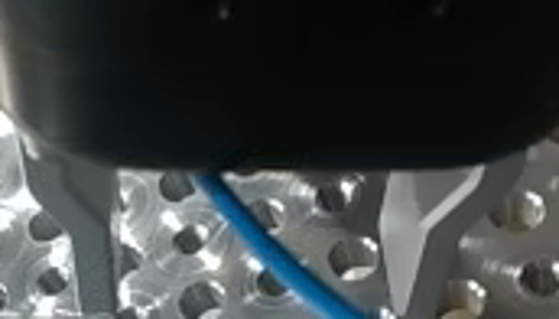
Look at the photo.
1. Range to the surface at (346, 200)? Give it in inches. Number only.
7.3
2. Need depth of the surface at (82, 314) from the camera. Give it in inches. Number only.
7.2
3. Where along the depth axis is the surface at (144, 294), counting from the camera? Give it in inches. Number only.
7.2
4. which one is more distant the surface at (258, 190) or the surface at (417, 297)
surface at (258, 190)
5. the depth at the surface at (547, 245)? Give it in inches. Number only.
6.7
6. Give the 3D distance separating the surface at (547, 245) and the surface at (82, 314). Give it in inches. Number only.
3.3
